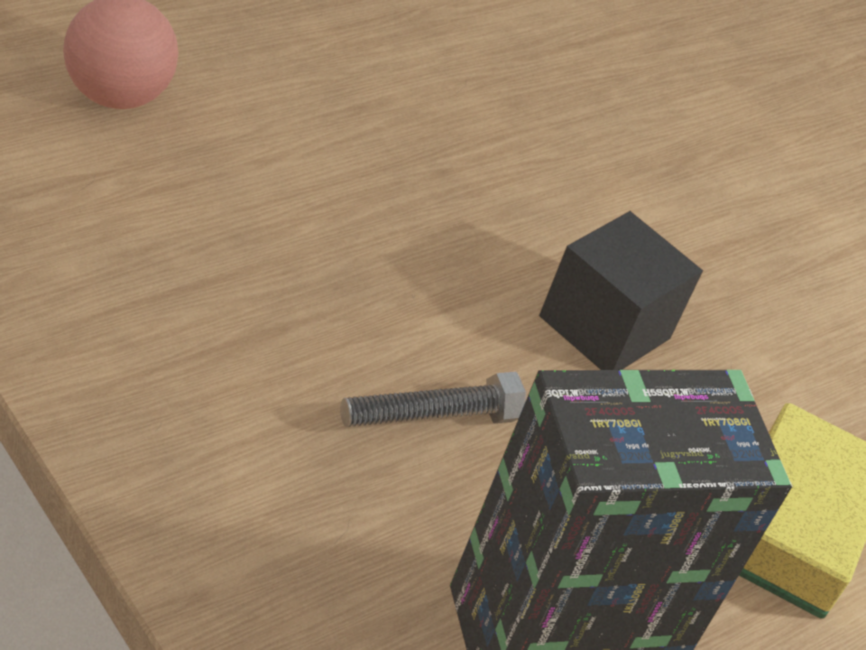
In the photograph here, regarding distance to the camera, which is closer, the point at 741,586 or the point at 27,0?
the point at 741,586

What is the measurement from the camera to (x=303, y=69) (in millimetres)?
1105

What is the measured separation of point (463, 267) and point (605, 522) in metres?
0.322

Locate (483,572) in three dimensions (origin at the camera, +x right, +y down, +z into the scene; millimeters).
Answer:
(23, 115, 802)

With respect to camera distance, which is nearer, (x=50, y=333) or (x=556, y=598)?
(x=556, y=598)

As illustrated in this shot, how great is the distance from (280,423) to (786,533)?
26.4 cm

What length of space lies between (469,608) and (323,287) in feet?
0.759

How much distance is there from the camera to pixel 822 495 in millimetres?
902

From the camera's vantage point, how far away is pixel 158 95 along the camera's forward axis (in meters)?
1.023

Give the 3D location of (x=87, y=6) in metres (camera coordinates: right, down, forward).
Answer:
(-0.200, -0.184, 1.003)

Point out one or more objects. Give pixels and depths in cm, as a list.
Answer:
- block (620,292): 94.4 cm
- box (619,512): 71.2 cm

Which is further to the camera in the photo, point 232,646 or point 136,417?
point 136,417

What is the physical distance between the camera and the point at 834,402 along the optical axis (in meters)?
1.007

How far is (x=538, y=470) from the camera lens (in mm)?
738

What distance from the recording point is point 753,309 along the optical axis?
104.7cm

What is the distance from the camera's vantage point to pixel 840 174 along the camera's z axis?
1164 millimetres

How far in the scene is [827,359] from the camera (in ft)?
3.382

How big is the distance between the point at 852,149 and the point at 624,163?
0.180 m
